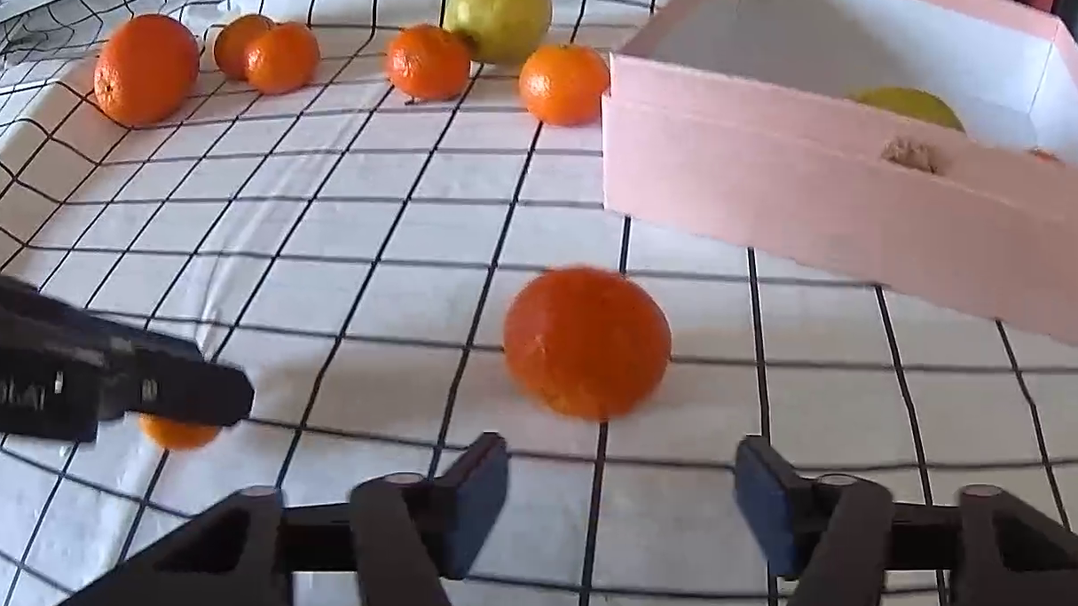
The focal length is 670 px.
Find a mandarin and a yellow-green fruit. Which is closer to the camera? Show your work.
Mandarin: pixel (584, 336), depth ≈ 16.8 cm
Yellow-green fruit: pixel (500, 3), depth ≈ 32.6 cm
Comparison: 16.8 < 32.6
Closer: mandarin
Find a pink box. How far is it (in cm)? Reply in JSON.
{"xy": [732, 128], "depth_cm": 21.6}
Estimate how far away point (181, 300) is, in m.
0.23
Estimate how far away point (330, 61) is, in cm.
38.8
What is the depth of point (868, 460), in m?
0.18
